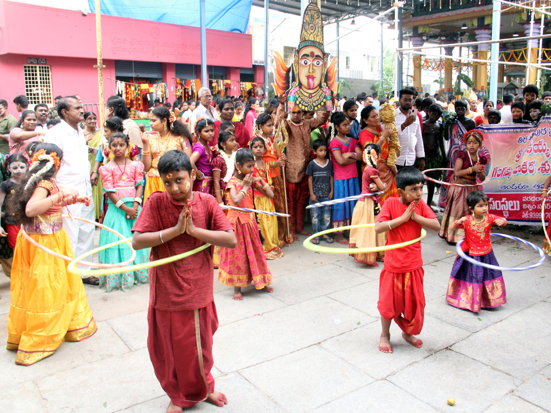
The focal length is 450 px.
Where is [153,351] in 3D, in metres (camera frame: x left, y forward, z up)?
(0.77, 2.87, -0.92)

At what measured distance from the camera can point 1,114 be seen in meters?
7.52

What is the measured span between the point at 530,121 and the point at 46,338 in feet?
24.8

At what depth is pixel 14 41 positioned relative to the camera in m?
15.1

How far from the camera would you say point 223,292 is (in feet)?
16.8

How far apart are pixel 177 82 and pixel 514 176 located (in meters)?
14.8

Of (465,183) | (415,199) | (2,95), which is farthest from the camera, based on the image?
(2,95)

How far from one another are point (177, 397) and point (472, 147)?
504 cm

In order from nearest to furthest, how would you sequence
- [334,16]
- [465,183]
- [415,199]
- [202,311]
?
[202,311]
[415,199]
[465,183]
[334,16]

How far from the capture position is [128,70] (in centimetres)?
1843

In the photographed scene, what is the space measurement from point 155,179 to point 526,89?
6.54m

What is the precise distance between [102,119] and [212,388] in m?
10.3

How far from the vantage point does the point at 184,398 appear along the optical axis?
9.53 ft

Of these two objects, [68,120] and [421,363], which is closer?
[421,363]

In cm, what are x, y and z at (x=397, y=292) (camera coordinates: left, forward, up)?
(-97, 363, -69)

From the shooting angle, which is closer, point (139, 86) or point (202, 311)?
point (202, 311)

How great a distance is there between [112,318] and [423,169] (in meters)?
5.73

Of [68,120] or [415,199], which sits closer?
[415,199]

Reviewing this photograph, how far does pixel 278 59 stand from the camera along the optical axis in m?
6.98

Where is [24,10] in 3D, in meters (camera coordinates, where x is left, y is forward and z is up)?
(8.44, 15.24, 6.60)

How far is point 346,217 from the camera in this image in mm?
6890

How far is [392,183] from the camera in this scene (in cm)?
625

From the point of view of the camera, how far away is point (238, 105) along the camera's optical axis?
30.5ft
